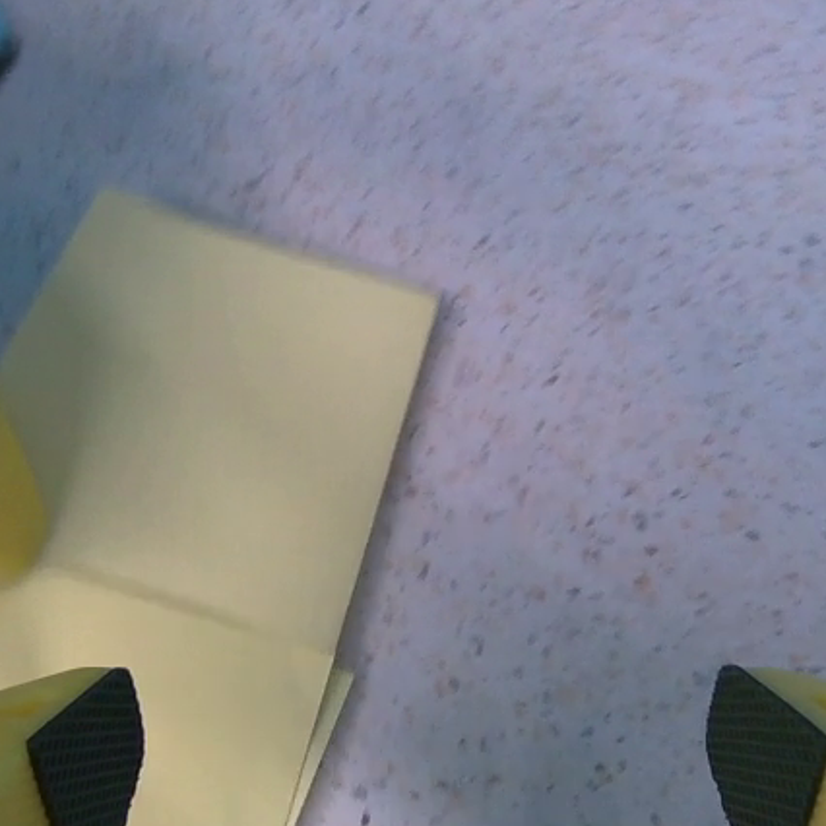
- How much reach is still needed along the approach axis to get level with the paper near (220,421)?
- 11.7 centimeters.
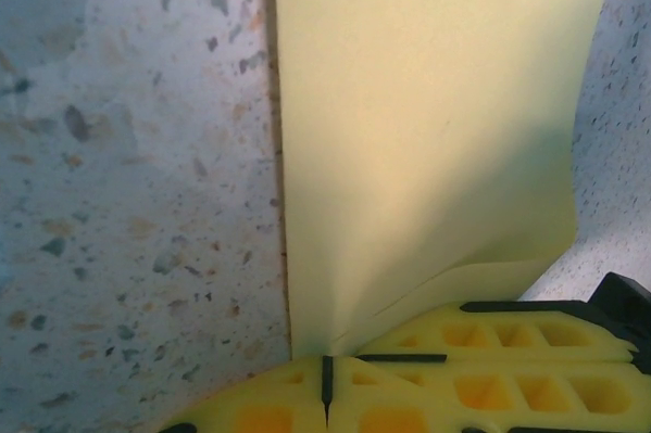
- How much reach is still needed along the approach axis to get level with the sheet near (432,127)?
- 1.7 centimeters.
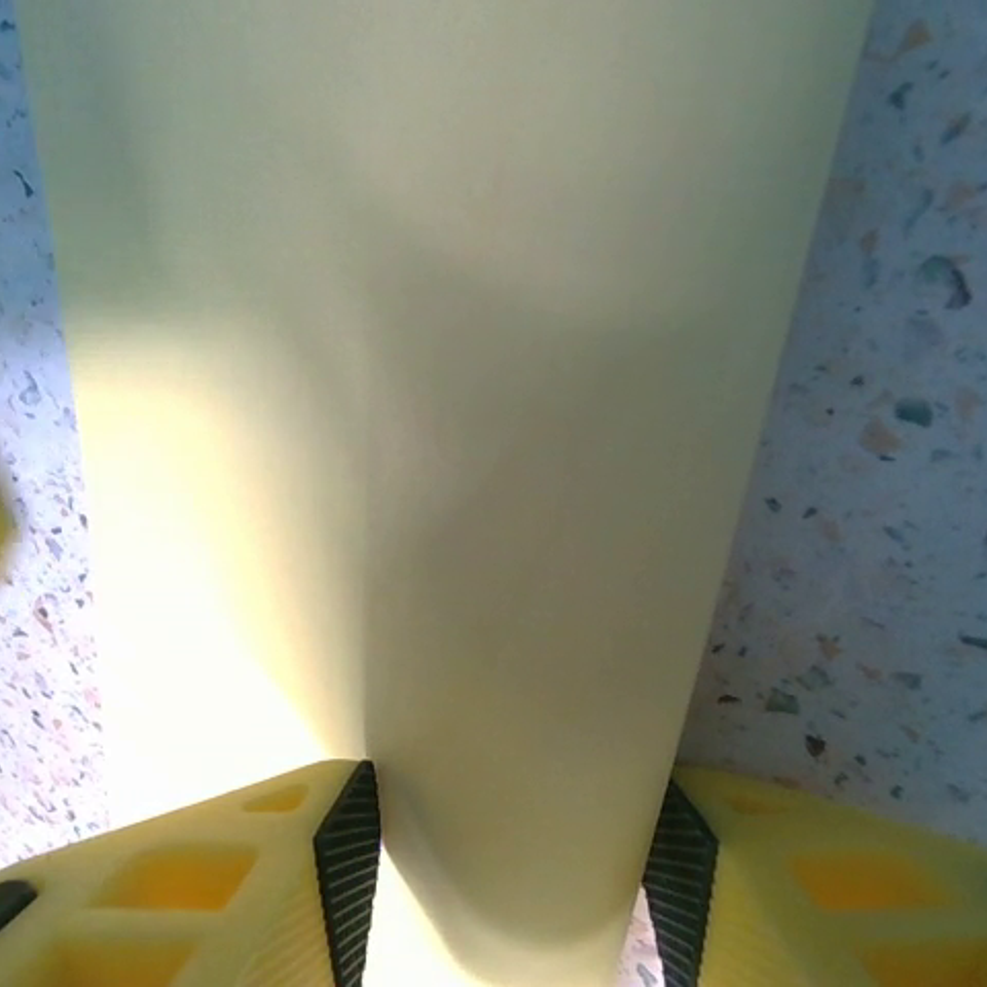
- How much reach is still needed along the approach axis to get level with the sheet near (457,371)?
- 0.8 centimeters.
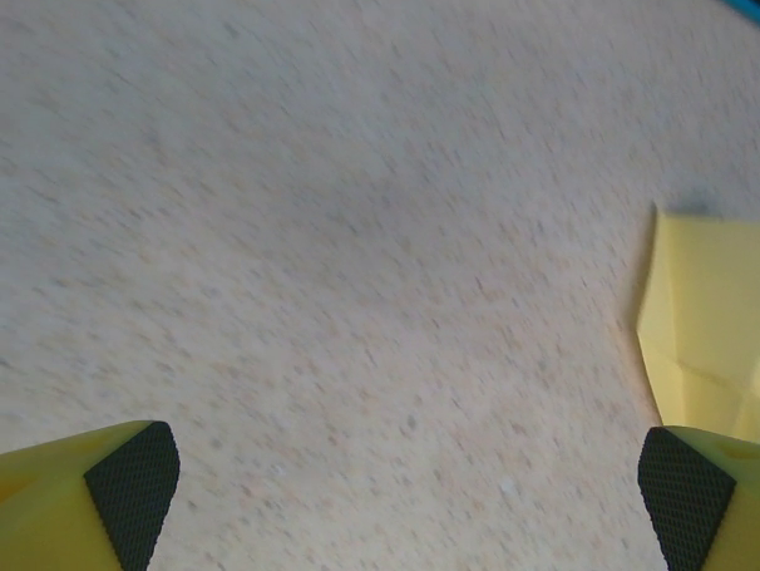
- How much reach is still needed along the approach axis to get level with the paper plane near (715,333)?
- 18.4 centimeters.
